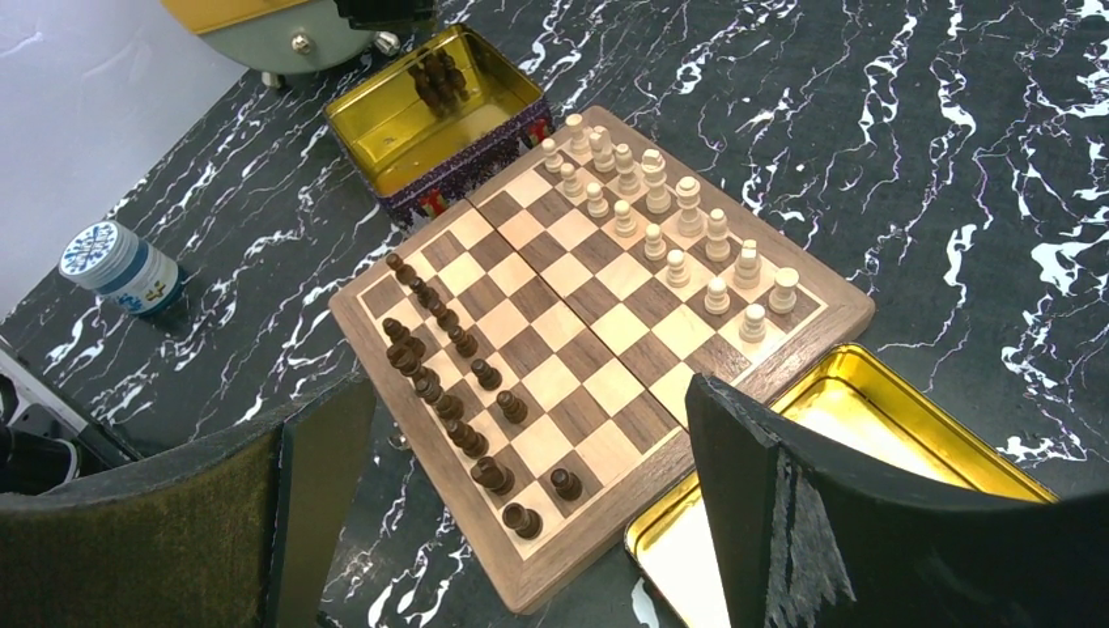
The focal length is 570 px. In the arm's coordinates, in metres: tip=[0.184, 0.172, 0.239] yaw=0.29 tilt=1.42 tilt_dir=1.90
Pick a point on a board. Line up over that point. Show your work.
Board: pixel (598, 339)
Where the gripper would land: (638, 532)
Offset right in the picture ≈ -0.016 m
Offset up in the picture ≈ 0.125 m
Picture right, in the arm's axes = (cos(yaw), sin(yaw)) = (cos(0.29), sin(0.29)) = (0.958, 0.286)
Picture up, in the arm's axes = (-sin(yaw), cos(yaw)) = (-0.286, 0.958)
Move = offset right * picture right + offset up * picture up = -0.016 * (0.958, 0.286) + 0.125 * (-0.286, 0.958) = (-0.051, 0.115) m
Goal = tip + move = (0.184, 0.172) + (-0.051, 0.115) = (0.133, 0.287) m
Distance to move = sqrt((-0.051)^2 + 0.115^2) = 0.126 m
Lined up before moving (within 0.02 m)? 0.126 >= 0.02, so no
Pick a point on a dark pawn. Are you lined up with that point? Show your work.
Dark pawn: pixel (521, 517)
Where the gripper would land: (638, 532)
Offset right in the picture ≈ -0.060 m
Offset up in the picture ≈ 0.006 m
Picture right, in the arm's axes = (cos(yaw), sin(yaw)) = (cos(0.29), sin(0.29)) = (0.958, 0.286)
Picture up, in the arm's axes = (-sin(yaw), cos(yaw)) = (-0.286, 0.958)
Move = offset right * picture right + offset up * picture up = -0.060 * (0.958, 0.286) + 0.006 * (-0.286, 0.958) = (-0.059, -0.011) m
Goal = tip + move = (0.184, 0.172) + (-0.059, -0.011) = (0.125, 0.161) m
Distance to move = sqrt((-0.059)^2 + (-0.011)^2) = 0.060 m
Lined up (within 0.02 m)? 0.060 >= 0.02, so no
